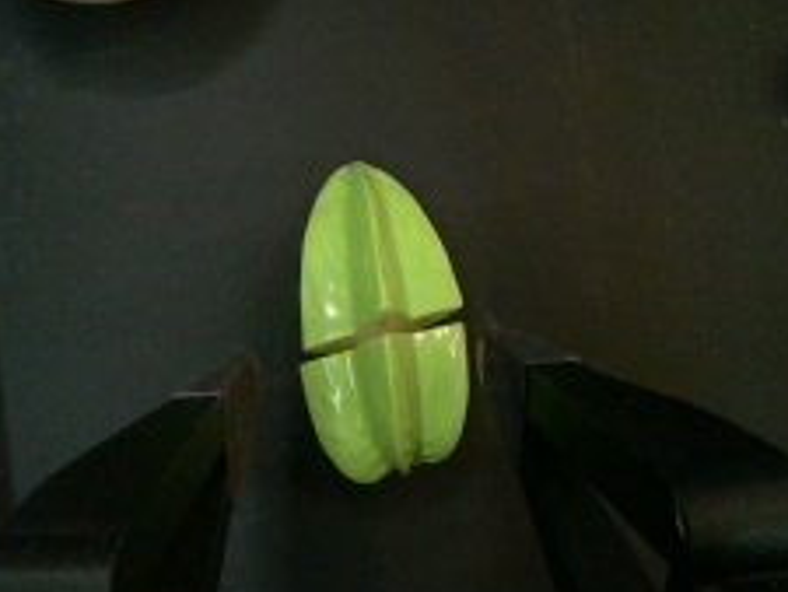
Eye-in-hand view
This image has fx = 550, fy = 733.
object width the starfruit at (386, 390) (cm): 5.1
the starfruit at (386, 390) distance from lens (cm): 15.6
